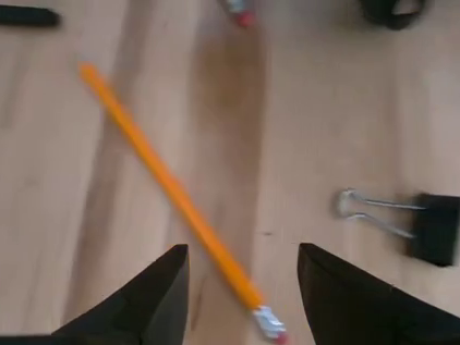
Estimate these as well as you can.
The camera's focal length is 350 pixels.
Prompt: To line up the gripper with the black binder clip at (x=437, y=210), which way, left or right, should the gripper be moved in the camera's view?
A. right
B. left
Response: A.

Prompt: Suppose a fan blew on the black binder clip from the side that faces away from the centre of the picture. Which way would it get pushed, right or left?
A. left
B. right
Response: A.

